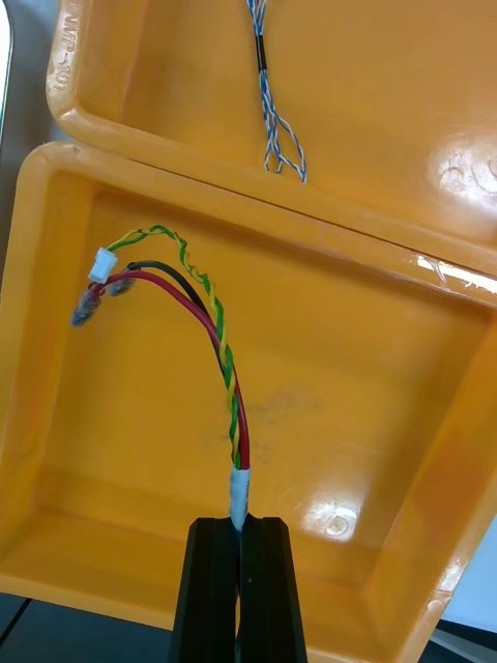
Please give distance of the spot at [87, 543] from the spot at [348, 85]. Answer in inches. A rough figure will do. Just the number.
15
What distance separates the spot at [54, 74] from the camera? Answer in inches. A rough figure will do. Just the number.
8
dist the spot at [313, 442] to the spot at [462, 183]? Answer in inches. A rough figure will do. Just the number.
9
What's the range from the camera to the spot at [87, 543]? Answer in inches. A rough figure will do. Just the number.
13
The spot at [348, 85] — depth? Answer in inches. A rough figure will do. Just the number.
10
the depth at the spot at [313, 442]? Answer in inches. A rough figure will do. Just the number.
13
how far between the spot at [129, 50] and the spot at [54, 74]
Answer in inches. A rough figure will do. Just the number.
3
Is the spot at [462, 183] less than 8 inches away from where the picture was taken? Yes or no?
No
